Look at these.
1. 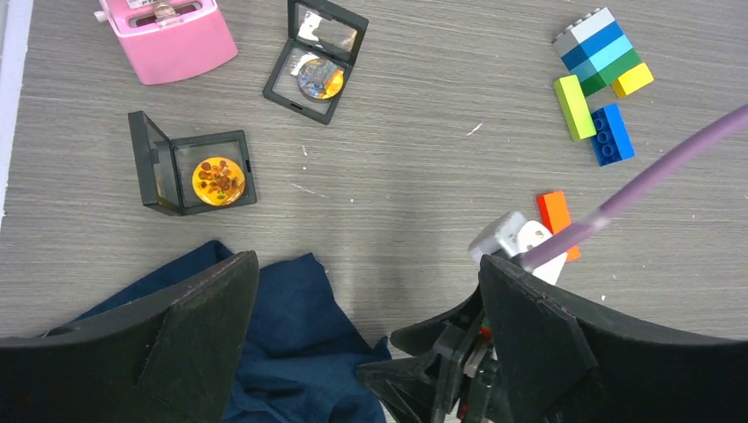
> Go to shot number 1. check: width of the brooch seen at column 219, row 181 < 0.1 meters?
yes
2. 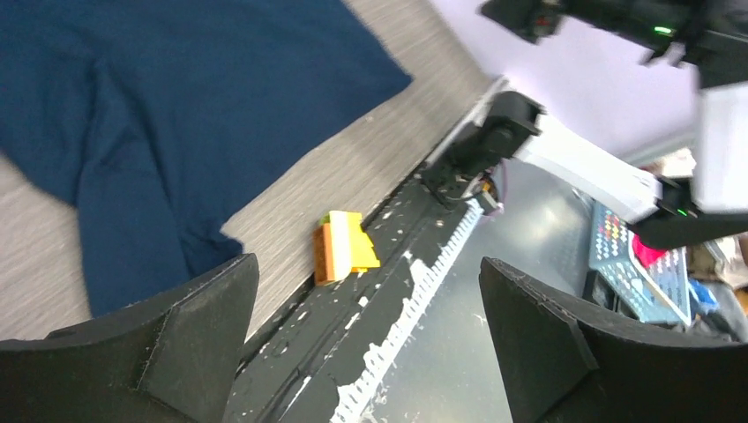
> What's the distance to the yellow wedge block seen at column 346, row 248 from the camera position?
about 0.424 meters
